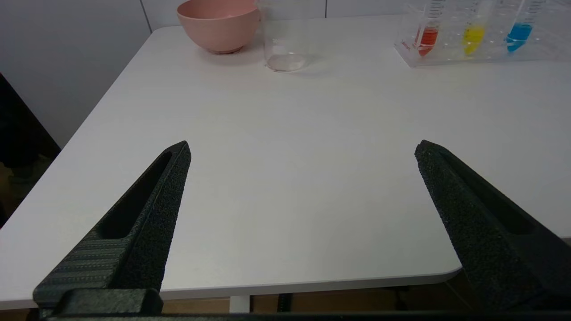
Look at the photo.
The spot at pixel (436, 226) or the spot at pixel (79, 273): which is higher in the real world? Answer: spot at pixel (79, 273)
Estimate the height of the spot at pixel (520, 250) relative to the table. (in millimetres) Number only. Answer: 171
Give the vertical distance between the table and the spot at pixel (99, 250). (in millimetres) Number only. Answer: 175
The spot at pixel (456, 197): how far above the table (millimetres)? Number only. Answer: 161
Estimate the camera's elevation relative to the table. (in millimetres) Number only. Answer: 238
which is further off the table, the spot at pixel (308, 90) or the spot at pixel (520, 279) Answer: spot at pixel (520, 279)
